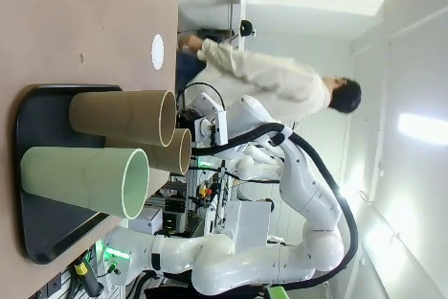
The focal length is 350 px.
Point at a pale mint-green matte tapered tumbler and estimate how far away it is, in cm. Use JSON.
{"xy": [105, 180], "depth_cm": 37.8}
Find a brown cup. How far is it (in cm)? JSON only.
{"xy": [133, 116], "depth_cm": 48.1}
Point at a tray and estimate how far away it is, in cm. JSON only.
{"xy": [52, 224], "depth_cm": 52.0}
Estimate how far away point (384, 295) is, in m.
2.920
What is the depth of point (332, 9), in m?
3.628
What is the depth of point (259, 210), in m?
2.603
